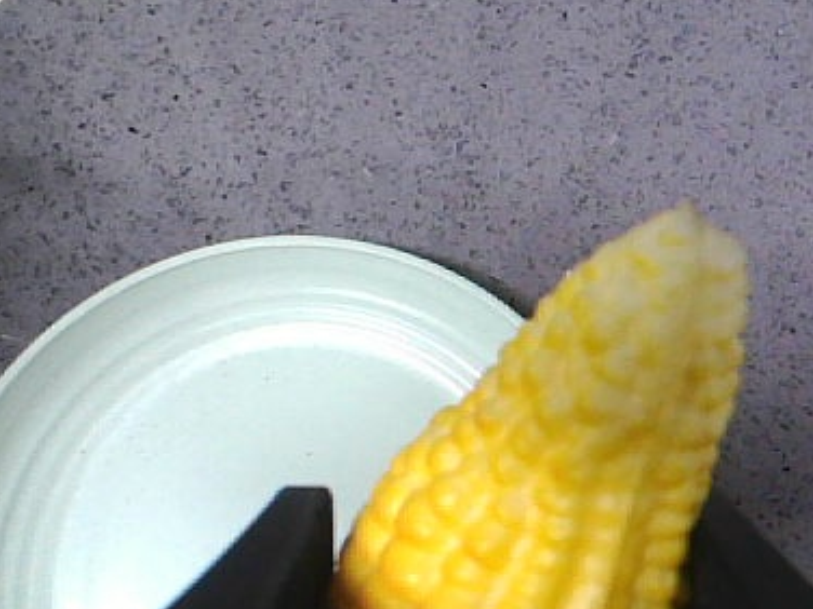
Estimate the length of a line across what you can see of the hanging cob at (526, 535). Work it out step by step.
Real size ≈ 3.1 cm
Endpoints: (369, 504), (685, 567)
Size in pixels = √((685 − 369)² + (567 − 504)²) = 322 px
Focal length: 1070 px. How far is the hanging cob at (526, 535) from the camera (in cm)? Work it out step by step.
Distance = focal length × real size ÷ size in pixels = 1070 × 3.1 ÷ 322 = 10.3 cm
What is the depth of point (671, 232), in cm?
10.0
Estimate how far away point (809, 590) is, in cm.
9.3
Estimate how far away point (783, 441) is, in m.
0.355
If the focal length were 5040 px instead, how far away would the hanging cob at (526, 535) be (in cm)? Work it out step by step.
Distance = focal length × real size ÷ size in pixels = 5040 × 3.1 ÷ 322 = 48.5 cm
